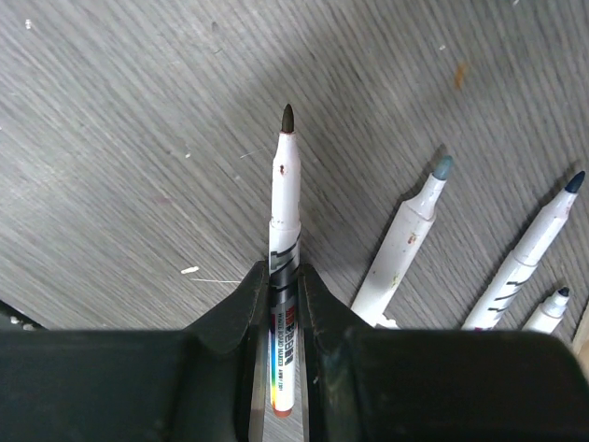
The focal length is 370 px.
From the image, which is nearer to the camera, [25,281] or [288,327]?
[288,327]

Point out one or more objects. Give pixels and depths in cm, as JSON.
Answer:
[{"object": "slim white pen", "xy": [284, 199], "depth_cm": 12.0}]

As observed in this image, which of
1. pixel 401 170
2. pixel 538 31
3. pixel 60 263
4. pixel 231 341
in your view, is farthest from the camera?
pixel 60 263

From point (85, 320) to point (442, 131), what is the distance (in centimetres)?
18.3

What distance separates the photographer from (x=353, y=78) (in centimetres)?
10.8

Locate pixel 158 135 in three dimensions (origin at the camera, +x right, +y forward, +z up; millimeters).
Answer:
(-45, 121, 29)

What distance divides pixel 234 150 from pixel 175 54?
0.110ft

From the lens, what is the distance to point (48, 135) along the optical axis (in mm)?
123

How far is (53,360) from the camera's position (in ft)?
0.106

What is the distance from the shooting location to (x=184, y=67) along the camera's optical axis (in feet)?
0.357

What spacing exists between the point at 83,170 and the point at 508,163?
14.7 cm

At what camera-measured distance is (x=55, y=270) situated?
16.2cm

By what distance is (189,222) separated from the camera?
0.466ft

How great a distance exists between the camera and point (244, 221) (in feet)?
0.459

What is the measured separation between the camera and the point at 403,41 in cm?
10.1

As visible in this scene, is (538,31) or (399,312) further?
(399,312)

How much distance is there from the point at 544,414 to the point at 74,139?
141 mm

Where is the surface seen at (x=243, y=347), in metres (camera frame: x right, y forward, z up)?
(-0.009, 0.065, -0.022)
